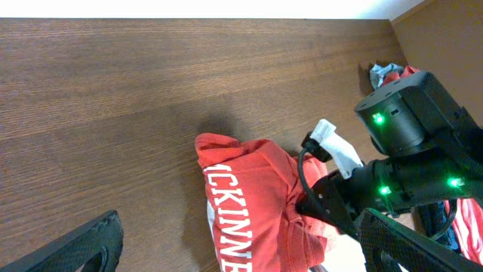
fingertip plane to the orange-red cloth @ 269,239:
184 mm
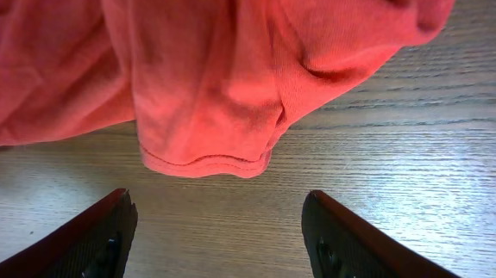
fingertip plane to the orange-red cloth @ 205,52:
62 mm
